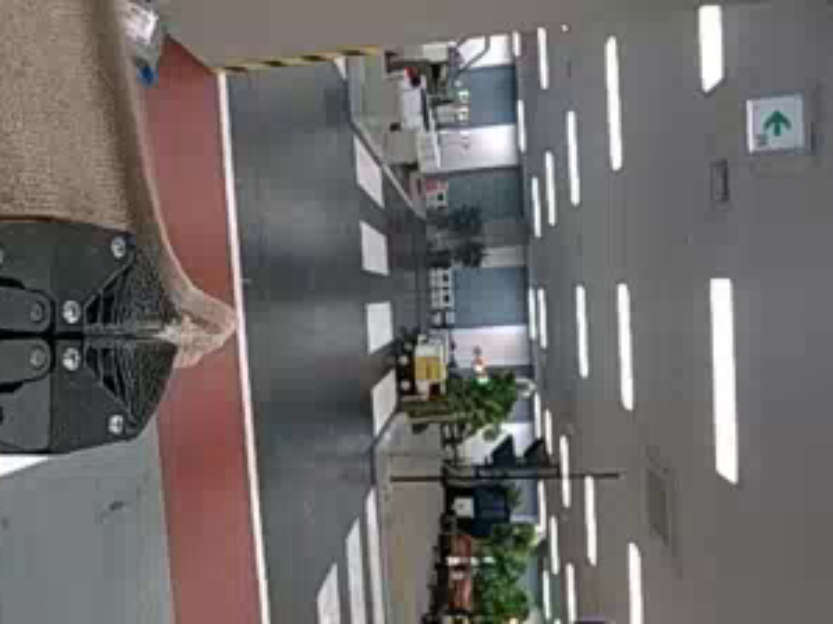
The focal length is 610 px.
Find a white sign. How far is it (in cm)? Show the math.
Location: (775, 123)
Edge pixels: (748, 123), (803, 123)
Apparent size = 803 - 748 = 55 px
Real size ~ 22.7 cm
Depth = focal length * real size / apparent size = 610 * 22.7 / 55 = 251.8 cm
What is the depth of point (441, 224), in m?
12.599
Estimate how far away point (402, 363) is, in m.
8.918
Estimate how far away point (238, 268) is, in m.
3.123
